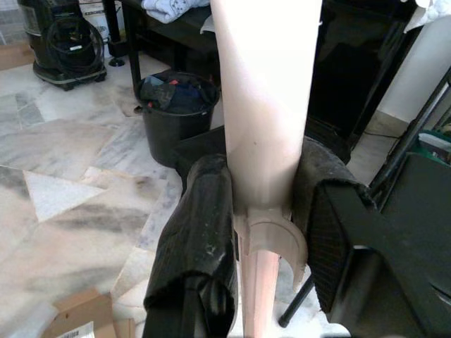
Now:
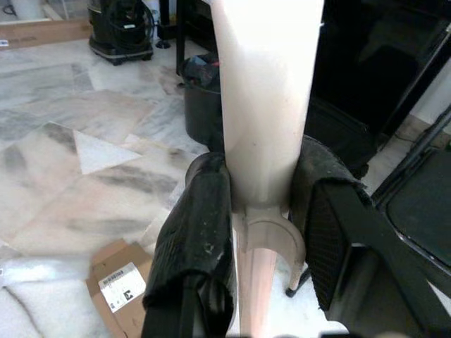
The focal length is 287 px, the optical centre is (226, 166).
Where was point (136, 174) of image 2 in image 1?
[101, 212]
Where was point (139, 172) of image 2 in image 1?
[105, 210]
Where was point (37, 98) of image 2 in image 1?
out of view
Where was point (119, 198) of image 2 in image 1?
[84, 243]
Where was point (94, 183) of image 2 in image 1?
[54, 230]
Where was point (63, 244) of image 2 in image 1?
[21, 312]
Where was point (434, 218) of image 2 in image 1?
[423, 237]
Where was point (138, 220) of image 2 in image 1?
[108, 267]
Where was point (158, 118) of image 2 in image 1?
[120, 145]
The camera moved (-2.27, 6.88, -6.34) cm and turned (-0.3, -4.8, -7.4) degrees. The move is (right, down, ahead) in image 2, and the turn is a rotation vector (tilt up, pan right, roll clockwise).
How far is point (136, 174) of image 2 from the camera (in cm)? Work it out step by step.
In image 1: (101, 212)
Lens distortion: small
With the camera's turn undone = (101, 212) rotated by (0.3, 4.8, 7.4) degrees = (124, 195)
Shift in y = 195 - 174 = 21 px
Pixels from centre = 195 - 166 = 29 px
Depth = (focal length * move down - pixels from centre * move ahead) / shift = (287 * 6.88 - 29 * (-6.34)) / 21 = (1974.56 - (-183.86)) / 21 = 2158.42 / 21 = 102.8 cm
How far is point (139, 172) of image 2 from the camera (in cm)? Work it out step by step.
In image 1: (105, 210)
Lens distortion: small
With the camera's turn undone = (105, 210) rotated by (0.3, 4.8, 7.4) degrees = (128, 193)
Shift in y = 193 - 172 = 21 px
Pixels from centre = 193 - 166 = 27 px
Depth = (focal length * move down - pixels from centre * move ahead) / shift = (287 * 6.88 - 27 * (-6.34)) / 21 = (1974.56 - (-171.18)) / 21 = 2145.74 / 21 = 102.2 cm
